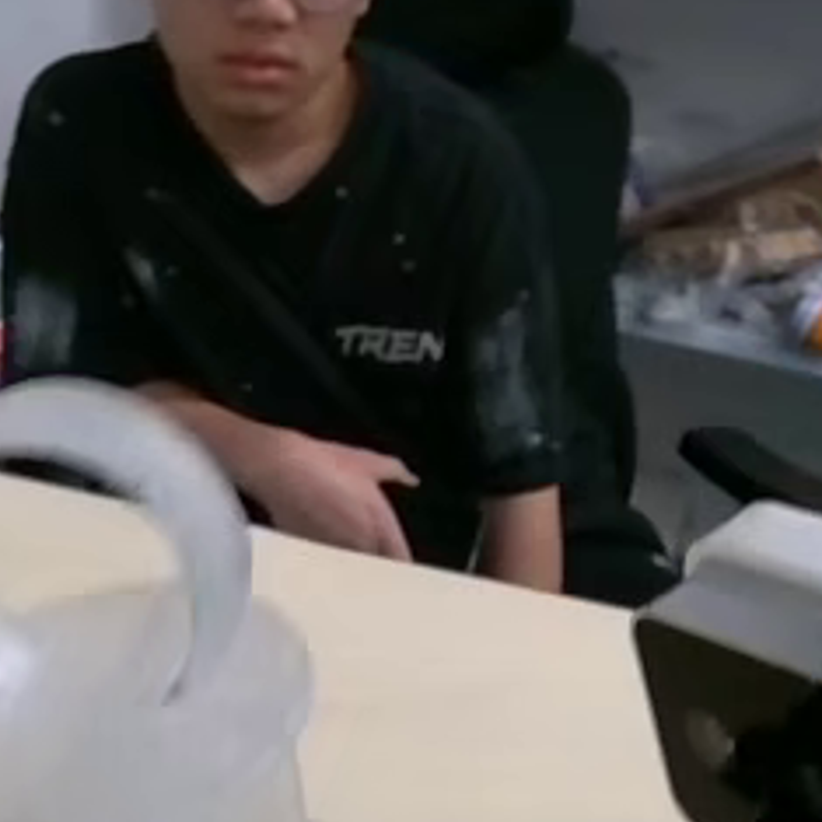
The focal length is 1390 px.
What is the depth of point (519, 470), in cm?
103.1
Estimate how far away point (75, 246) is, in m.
0.997
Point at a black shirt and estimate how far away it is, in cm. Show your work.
Location: (372, 313)
Opposite edges: (19, 131), (555, 371)
Span in the image = sqrt((555 - 19)**2 + (371 - 131)**2) = 587 px
Real span ~ 42.8 cm
Depth = focal length * real span / span in the image = 1390 * 42.8 / 587 = 101.3 cm
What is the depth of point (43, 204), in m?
0.999
